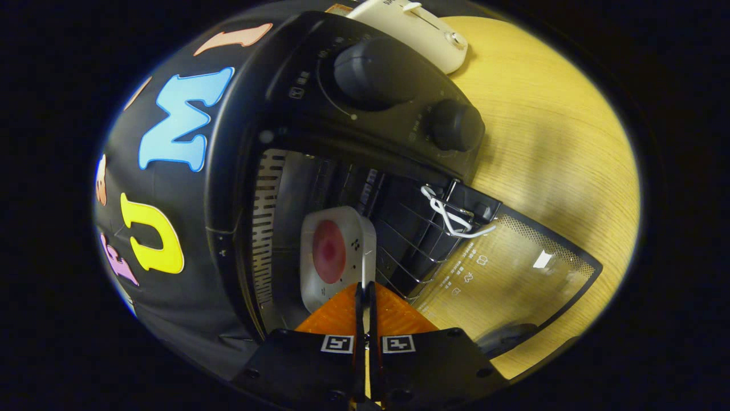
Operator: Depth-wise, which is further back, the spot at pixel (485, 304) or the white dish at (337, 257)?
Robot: white dish at (337, 257)
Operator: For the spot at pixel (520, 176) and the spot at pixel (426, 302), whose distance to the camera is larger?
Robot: spot at pixel (426, 302)
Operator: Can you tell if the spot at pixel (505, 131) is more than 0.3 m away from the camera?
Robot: nope
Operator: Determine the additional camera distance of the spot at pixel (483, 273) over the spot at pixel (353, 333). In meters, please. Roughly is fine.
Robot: 0.05
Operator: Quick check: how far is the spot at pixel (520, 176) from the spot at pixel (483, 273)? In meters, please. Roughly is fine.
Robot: 0.10
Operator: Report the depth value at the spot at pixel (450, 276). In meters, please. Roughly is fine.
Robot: 0.15
